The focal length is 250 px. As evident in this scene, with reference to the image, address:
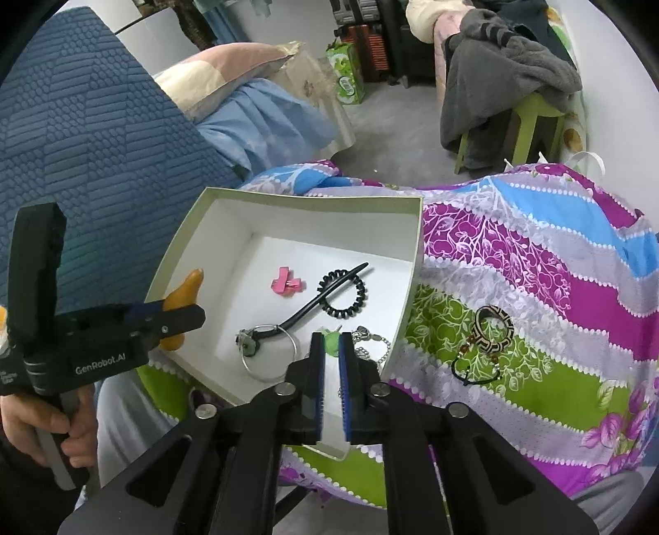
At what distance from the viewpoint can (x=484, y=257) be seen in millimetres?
231

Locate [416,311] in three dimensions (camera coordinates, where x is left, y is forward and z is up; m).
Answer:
(-0.089, 0.241, -0.037)

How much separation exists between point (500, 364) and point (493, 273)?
93 millimetres

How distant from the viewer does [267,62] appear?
36.5cm

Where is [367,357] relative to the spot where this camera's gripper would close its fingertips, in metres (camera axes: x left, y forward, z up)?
(-0.038, 0.107, -0.045)

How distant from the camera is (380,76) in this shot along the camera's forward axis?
1179mm

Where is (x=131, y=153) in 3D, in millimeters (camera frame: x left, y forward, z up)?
(245, 218, 151)

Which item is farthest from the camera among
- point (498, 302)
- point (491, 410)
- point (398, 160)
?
point (398, 160)

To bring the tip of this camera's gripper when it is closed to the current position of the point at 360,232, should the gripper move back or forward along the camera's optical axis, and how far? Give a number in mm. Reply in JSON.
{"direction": "forward", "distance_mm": 104}

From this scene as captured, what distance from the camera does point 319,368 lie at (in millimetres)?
91

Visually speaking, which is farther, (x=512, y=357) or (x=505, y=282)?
(x=505, y=282)

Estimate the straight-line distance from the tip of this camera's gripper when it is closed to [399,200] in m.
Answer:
0.110

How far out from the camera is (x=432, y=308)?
0.230 meters

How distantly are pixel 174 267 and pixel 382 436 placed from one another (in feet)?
0.892

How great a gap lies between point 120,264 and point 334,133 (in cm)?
55.9

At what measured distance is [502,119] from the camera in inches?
19.54

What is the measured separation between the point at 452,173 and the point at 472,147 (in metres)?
0.154

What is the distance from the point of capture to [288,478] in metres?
0.202

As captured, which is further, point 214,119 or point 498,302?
point 214,119

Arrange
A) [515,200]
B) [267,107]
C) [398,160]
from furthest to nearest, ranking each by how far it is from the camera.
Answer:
[398,160], [267,107], [515,200]

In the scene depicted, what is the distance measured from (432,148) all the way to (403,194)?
795 millimetres

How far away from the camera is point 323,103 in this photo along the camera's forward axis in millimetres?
645

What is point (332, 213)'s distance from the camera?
0.213 m

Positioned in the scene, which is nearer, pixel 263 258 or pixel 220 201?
pixel 220 201

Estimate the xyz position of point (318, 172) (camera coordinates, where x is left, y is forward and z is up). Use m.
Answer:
(0.014, 0.371, 0.158)

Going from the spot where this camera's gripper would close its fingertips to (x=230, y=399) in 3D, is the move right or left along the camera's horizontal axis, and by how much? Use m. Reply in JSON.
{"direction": "left", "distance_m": 0.071}

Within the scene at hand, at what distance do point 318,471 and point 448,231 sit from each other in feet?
0.944
